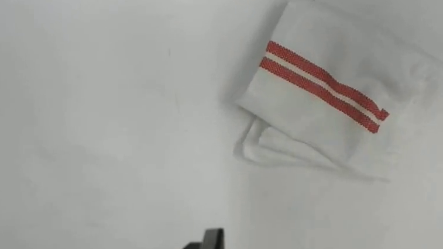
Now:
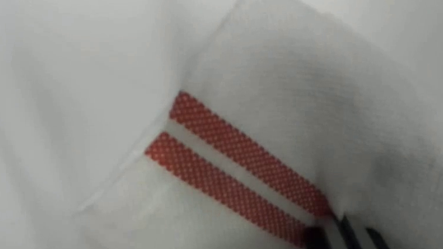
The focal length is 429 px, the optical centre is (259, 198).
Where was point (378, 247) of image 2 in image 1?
on the gripper
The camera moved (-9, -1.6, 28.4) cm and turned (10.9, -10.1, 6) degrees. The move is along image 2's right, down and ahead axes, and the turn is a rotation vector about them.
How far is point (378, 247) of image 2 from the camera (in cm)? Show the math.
Same point in image 1: it moves with the camera, so can't triangulate
Estimated depth ≈ 14.5 cm
